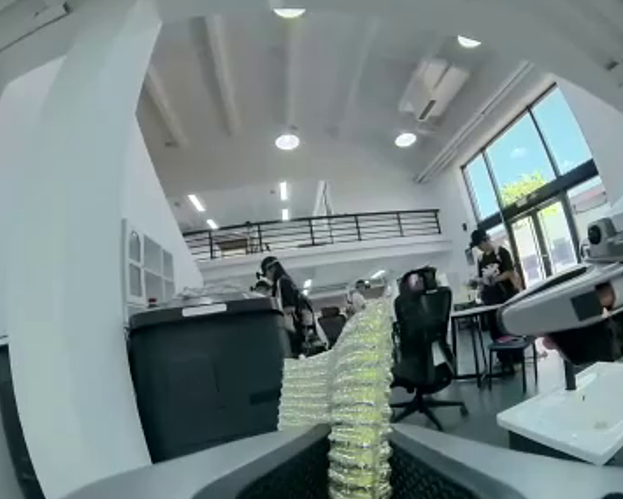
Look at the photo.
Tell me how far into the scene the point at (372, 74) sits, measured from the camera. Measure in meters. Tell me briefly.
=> Relative to the camera, the point at (372, 74) sits at a depth of 4.680 meters.
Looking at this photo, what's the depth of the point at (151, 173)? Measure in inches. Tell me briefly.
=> The distance from the camera to the point at (151, 173) is 107.7 inches.
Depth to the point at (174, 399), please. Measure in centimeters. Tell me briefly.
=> The point at (174, 399) has a depth from the camera of 65.2 centimeters.
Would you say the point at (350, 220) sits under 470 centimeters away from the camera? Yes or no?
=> no
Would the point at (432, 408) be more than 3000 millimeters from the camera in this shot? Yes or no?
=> no
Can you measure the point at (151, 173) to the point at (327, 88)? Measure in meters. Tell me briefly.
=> The point at (151, 173) and the point at (327, 88) are 3.866 meters apart.
